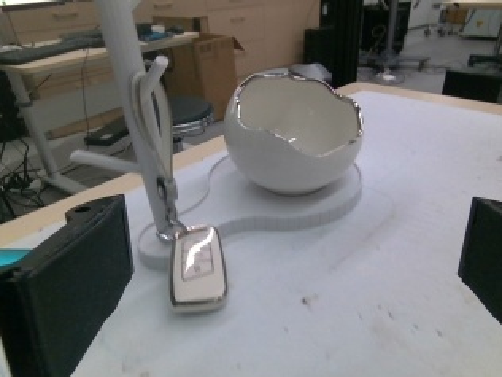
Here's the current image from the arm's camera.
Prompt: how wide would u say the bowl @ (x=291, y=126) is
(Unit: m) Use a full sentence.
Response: The true width of the bowl @ (x=291, y=126) is 0.124 meters.

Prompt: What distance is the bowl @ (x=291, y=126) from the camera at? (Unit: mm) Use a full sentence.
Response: The estimated depth of the bowl @ (x=291, y=126) from the camera is 391 millimeters.

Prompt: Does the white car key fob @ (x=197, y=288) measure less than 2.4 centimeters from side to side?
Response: no

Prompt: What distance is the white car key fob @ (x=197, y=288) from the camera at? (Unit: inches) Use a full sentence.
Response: Relative to the camera, the white car key fob @ (x=197, y=288) sits at a depth of 9.6 inches.

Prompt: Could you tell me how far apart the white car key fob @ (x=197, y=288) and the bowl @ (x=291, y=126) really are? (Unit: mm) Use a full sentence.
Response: A straight line from the white car key fob @ (x=197, y=288) to the bowl @ (x=291, y=126) would be 219 millimeters long.

